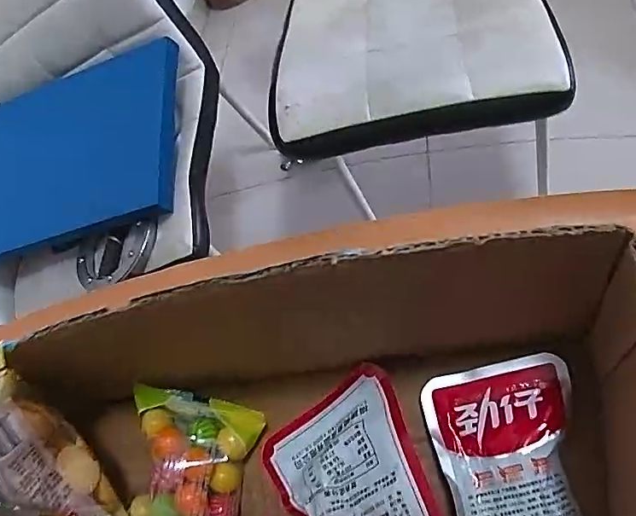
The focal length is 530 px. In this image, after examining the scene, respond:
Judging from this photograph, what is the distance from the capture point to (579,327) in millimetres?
213

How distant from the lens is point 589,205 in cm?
26.3

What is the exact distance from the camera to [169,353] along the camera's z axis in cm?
24.2

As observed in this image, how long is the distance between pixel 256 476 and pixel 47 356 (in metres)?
0.130

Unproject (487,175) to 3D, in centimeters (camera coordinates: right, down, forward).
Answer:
(34.5, -18.4, 106.5)

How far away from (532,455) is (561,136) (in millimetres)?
1024

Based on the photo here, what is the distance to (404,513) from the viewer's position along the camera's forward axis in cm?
21.1

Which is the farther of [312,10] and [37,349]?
[312,10]

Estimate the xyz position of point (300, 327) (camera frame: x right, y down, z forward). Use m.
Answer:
(-0.007, 0.029, 0.220)

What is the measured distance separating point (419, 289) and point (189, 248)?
2.587 ft

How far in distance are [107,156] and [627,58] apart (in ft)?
3.880

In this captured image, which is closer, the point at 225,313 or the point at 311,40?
the point at 225,313

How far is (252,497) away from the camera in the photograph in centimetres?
26.4

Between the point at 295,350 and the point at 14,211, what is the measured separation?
2.756 feet

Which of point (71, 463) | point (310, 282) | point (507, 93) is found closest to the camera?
point (310, 282)

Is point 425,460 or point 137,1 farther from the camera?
point 137,1

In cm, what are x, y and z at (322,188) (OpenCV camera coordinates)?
(0.6, -15.9, 119.7)

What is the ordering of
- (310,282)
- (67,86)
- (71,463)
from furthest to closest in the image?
(67,86)
(71,463)
(310,282)

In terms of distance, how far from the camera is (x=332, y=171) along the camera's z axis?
3.953ft

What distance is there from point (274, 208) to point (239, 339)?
3.303 feet

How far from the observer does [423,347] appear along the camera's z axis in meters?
0.241

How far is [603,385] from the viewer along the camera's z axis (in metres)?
0.204

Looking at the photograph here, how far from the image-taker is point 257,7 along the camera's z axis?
1676 mm
